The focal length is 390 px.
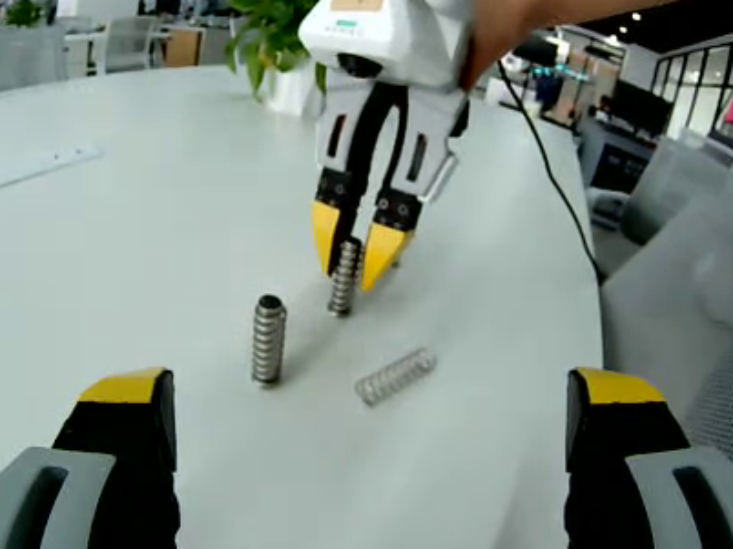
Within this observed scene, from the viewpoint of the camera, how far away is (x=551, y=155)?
89.5 centimetres

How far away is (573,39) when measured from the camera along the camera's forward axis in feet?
15.711

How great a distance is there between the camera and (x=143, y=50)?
233.4 centimetres

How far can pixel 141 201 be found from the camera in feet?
1.067

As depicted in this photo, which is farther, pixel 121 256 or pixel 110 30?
pixel 110 30

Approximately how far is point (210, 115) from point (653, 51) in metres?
6.970

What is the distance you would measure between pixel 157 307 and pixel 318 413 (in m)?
0.125

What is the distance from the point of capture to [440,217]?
431mm

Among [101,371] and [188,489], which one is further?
[101,371]

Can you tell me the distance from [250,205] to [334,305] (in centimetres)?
16.6

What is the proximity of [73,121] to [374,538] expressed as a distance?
67.5 centimetres

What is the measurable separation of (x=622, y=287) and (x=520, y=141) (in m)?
0.762

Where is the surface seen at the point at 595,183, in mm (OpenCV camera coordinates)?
(1611, -579, 2316)

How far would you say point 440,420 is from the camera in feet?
0.685

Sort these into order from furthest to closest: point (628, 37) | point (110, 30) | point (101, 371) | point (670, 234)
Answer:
point (628, 37) → point (110, 30) → point (670, 234) → point (101, 371)

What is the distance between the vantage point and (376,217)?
8.72 inches

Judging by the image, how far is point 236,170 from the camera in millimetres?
426

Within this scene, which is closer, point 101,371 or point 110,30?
point 101,371

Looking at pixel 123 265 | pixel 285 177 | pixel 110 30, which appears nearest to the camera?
pixel 123 265

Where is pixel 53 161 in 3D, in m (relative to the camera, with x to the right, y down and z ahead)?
(-0.385, -0.119, 0.344)

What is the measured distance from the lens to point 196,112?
0.599m

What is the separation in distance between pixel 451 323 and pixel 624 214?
156.2cm

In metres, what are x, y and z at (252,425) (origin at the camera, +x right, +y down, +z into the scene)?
(-0.057, 0.079, 0.182)
